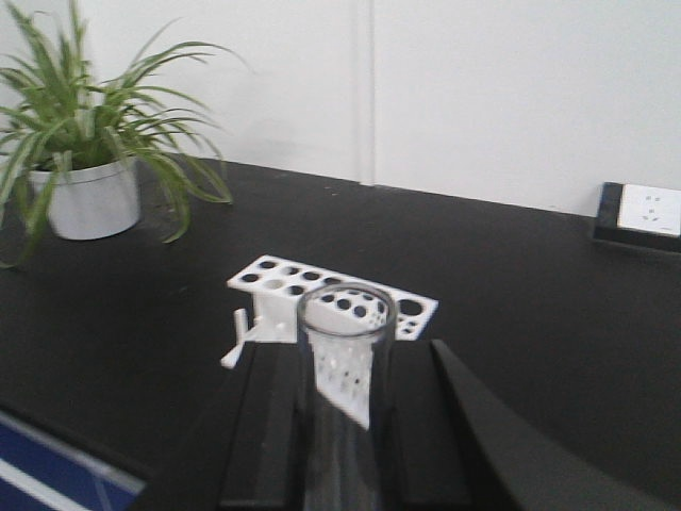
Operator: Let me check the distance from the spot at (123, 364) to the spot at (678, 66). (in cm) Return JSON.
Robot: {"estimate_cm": 87.5}
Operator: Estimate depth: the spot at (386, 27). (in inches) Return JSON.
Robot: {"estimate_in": 37.9}
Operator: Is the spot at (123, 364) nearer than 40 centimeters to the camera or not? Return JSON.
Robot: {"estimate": false}
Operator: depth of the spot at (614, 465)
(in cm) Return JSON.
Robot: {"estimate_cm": 47.6}
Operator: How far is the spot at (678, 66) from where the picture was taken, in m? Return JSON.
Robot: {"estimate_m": 0.790}
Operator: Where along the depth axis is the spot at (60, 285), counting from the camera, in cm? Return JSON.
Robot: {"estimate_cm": 78.1}
